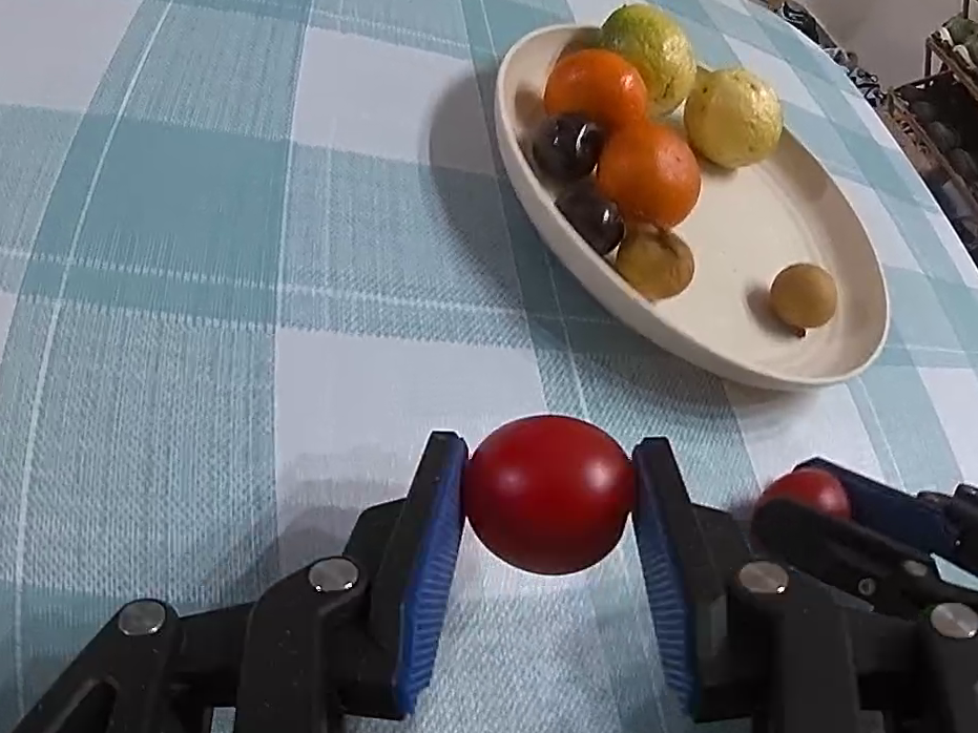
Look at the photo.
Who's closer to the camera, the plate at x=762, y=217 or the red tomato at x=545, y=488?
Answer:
The red tomato.
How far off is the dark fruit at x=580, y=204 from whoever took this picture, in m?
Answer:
~0.235m.
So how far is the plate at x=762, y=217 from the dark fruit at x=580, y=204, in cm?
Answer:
~14.1cm.
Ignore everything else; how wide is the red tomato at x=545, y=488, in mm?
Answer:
~32mm.
